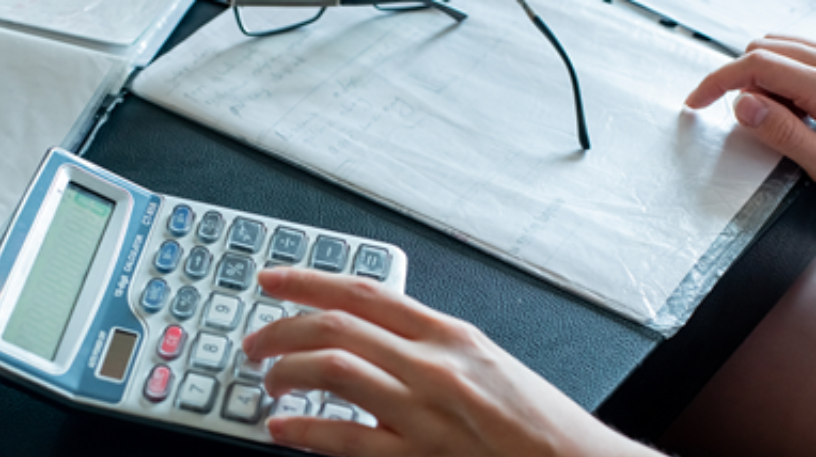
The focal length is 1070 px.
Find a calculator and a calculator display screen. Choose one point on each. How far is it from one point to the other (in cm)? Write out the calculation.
Calculator: at (150, 302), depth ≈ 41.0 cm
Calculator display screen: at (58, 272), depth ≈ 40.6 cm
Difference across the image ≈ 3.6 cm
Depth difference = 41.0 - 40.6 = 0.4 cm
Total distance = √(difference across the image² + depth difference²) = √(3.6² + 0.4²) = 3.6 cm
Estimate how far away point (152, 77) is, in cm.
51.9
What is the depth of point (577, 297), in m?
0.43
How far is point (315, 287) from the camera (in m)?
0.40
